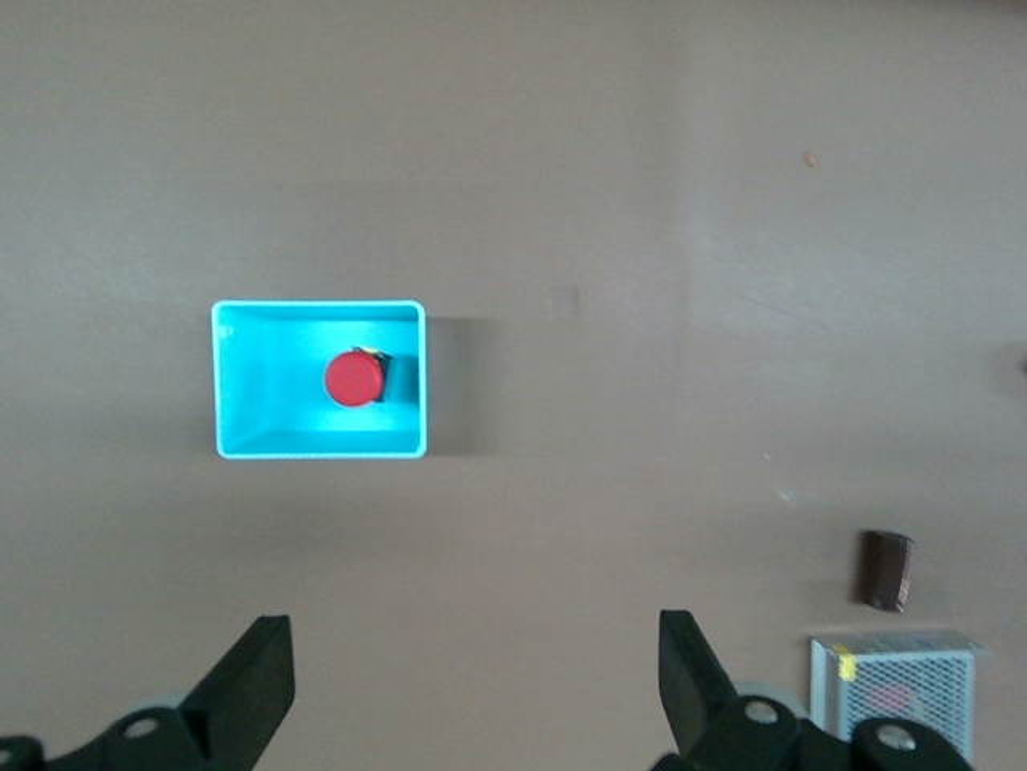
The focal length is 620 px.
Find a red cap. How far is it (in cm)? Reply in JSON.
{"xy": [355, 378], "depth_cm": 41.8}
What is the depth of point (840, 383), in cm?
51.2
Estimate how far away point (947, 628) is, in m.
0.532
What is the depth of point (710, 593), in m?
0.521
